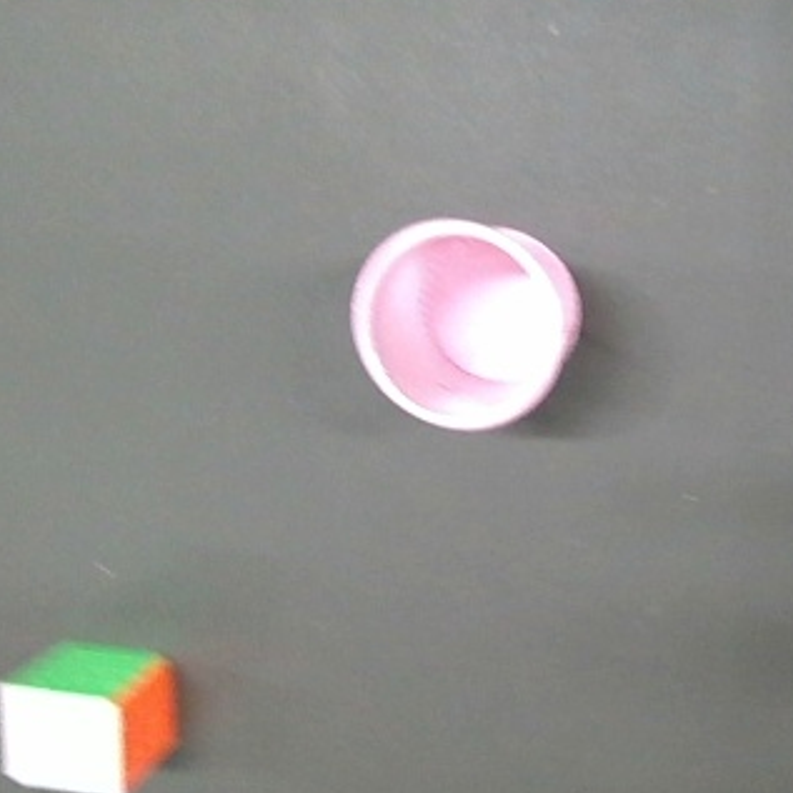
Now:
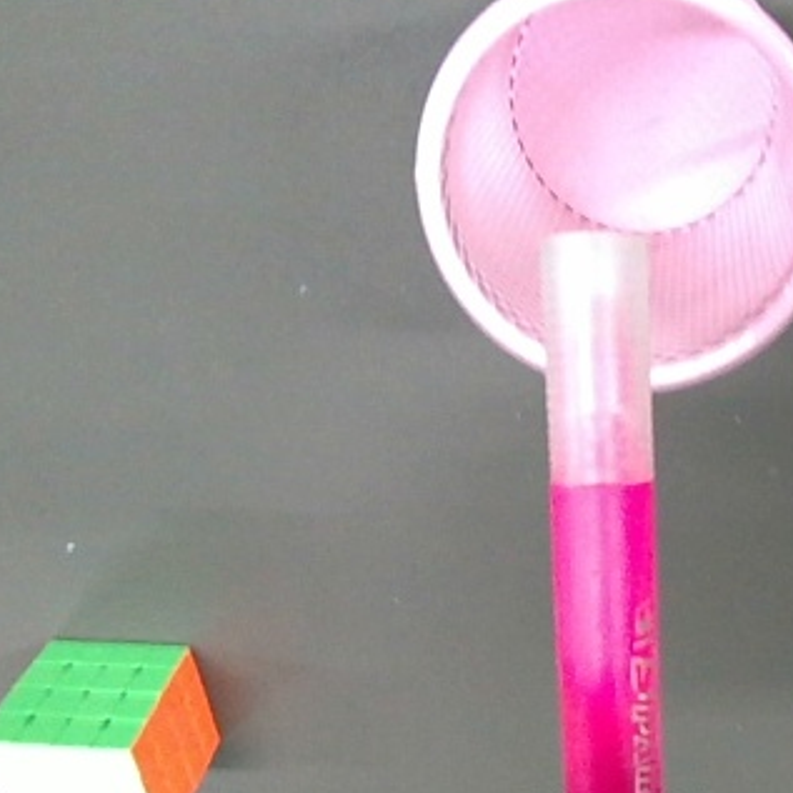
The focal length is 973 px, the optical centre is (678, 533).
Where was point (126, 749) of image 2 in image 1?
[112, 700]
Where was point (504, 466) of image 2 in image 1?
[401, 527]
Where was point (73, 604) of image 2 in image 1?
[95, 613]
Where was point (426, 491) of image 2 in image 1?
[349, 542]
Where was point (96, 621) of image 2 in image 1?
[107, 628]
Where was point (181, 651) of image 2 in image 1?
[163, 655]
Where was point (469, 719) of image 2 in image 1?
[359, 729]
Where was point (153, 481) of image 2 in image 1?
[172, 523]
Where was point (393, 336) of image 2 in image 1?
[341, 435]
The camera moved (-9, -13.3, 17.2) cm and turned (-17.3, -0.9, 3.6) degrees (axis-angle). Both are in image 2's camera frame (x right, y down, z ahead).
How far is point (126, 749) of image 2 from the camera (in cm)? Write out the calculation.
Same point in image 1: (112, 700)
Lens distortion: small
Corrected for the turn = (112, 700) rotated by (17.3, 0.9, -3.6) degrees = (141, 438)
Disparity in y = 438 - 749 = -311 px
Pixels from centre = 438 - 533 = -95 px
Depth = (focal length × move down - pixels from centre × move ahead) / disparity = (973 × (-13.3) - (-95) × 17.2) / (-311) = (-12940.9 - (-1634)) / (-311) = -11306.9 / (-311) = 36.4 cm
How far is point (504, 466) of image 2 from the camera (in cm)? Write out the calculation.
Same point in image 1: (401, 527)
Lens distortion: small
Corrected for the turn = (401, 527) rotated by (17.3, 0.9, -3.6) degrees = (396, 242)
Disparity in y = 242 - 466 = -224 px
Pixels from centre = 242 - 533 = -291 px
Depth = (focal length × move down - pixels from centre × move ahead) / disparity = (973 × (-13.3) - (-291) × 17.2) / (-224) = (-12940.9 - (-5005.2)) / (-224) = -7935.7 / (-224) = 35.4 cm
